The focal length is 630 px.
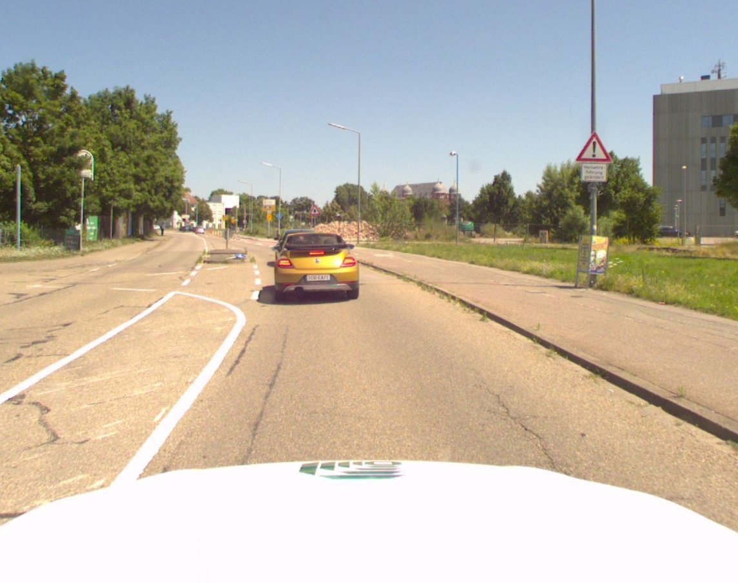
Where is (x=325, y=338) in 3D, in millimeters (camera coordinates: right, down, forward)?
(-647, 627, 9028)

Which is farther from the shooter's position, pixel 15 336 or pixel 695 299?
pixel 695 299

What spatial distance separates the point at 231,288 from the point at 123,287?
2882 mm

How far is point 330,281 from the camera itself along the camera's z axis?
1232 cm

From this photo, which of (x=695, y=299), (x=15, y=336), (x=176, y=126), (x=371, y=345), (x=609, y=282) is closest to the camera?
(x=371, y=345)

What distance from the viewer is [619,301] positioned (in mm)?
13169

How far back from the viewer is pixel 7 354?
309 inches

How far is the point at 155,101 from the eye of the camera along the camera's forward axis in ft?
183

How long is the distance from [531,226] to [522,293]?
5867 cm

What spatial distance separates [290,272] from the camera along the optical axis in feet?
40.5

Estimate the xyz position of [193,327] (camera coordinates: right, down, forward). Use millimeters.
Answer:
(-2795, 534, 9906)

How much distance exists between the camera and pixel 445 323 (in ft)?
32.9

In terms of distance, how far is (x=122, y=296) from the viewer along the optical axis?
1446cm

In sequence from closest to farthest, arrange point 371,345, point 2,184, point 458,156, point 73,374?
point 73,374
point 371,345
point 2,184
point 458,156

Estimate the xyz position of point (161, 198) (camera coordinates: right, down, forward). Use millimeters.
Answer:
(-17364, -7679, 50735)

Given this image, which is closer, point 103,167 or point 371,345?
point 371,345

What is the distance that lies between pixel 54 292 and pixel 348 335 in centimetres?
1007

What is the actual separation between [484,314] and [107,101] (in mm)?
51237

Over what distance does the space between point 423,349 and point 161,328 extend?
14.2ft

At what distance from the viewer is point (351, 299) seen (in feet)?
42.5

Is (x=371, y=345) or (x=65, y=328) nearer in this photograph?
(x=371, y=345)

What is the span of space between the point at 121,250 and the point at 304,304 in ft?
83.6

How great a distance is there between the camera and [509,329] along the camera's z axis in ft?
31.3
